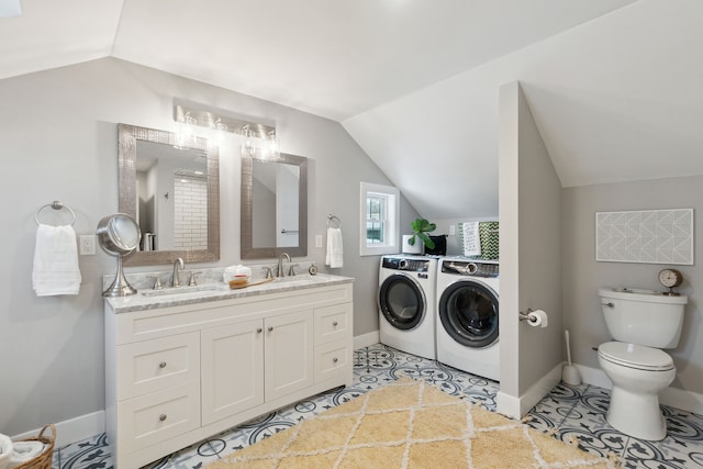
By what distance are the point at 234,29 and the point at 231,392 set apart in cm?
204

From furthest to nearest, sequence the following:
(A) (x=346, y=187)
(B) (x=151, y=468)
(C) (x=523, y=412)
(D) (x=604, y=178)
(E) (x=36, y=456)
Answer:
(A) (x=346, y=187), (D) (x=604, y=178), (C) (x=523, y=412), (B) (x=151, y=468), (E) (x=36, y=456)

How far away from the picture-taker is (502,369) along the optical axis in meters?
2.17

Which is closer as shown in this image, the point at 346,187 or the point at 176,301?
the point at 176,301

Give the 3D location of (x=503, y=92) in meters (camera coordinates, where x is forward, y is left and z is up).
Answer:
(2.16, -1.00, 0.93)

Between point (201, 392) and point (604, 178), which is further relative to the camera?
point (604, 178)

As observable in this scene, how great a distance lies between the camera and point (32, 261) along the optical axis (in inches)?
70.4

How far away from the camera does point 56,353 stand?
184 centimetres

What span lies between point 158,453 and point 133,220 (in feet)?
4.25

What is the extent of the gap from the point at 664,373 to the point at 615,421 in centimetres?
40

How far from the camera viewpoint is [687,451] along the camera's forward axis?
69.7 inches

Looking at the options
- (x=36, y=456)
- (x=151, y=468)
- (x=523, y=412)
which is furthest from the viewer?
(x=523, y=412)

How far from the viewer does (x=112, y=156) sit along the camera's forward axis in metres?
2.02

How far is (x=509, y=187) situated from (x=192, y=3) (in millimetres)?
2000

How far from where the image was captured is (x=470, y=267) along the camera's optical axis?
2.72 m

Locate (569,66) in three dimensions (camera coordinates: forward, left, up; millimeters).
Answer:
(1925, -1272, 980)

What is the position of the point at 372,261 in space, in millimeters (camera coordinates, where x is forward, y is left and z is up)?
(3492, -227, -291)

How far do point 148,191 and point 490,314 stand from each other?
2636 mm

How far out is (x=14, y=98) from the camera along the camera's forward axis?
5.71 feet

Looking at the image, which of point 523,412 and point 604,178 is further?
point 604,178

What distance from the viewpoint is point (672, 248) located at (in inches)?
88.3

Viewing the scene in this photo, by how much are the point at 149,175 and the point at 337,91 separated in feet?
4.81

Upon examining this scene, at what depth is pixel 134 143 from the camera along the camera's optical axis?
2.07 meters
